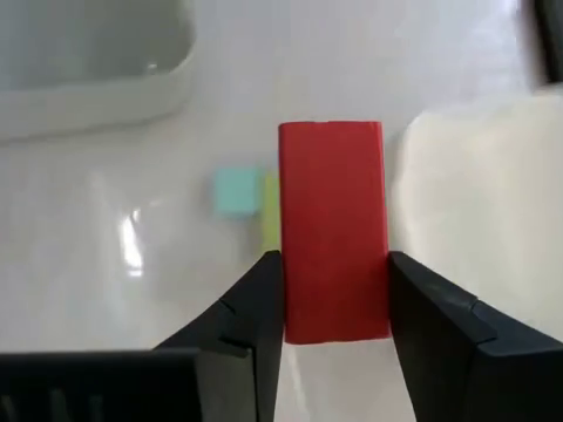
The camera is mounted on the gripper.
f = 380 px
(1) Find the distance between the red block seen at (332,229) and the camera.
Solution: 9.9 cm
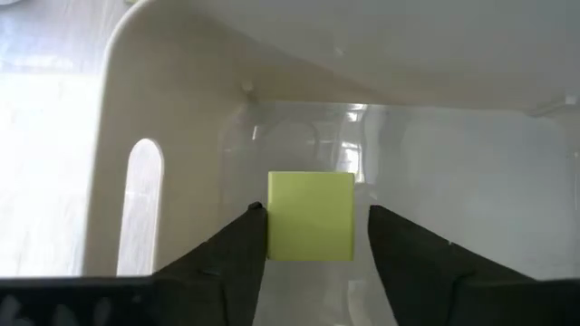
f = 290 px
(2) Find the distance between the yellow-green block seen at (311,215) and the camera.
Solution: 10.0 cm
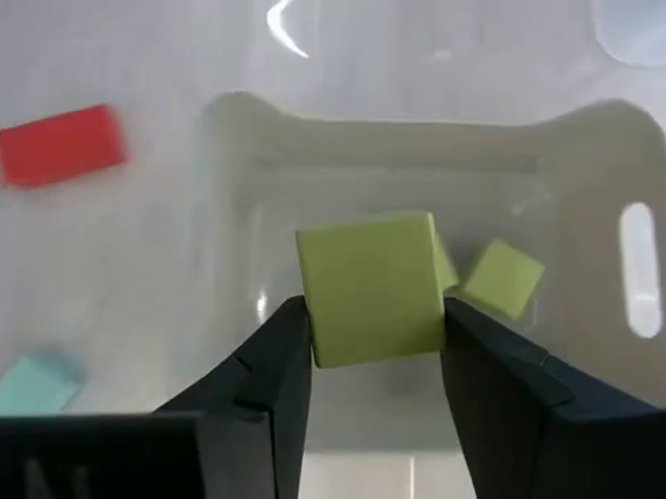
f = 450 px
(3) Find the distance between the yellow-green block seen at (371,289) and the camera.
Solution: 9.5 cm
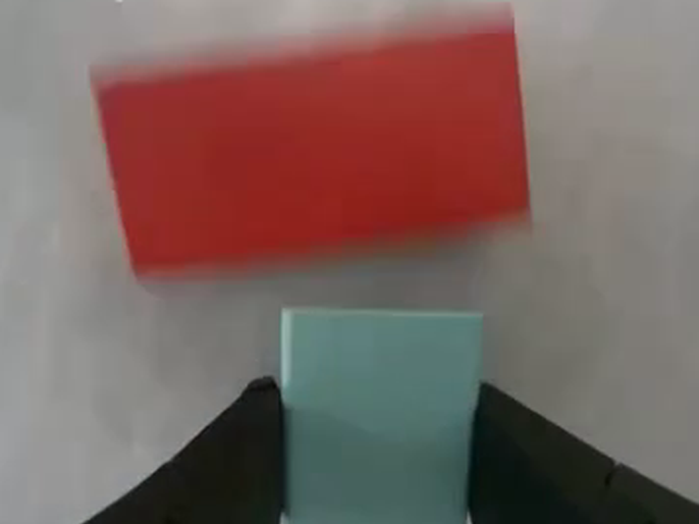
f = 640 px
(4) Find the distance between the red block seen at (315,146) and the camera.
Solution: 9.2 cm
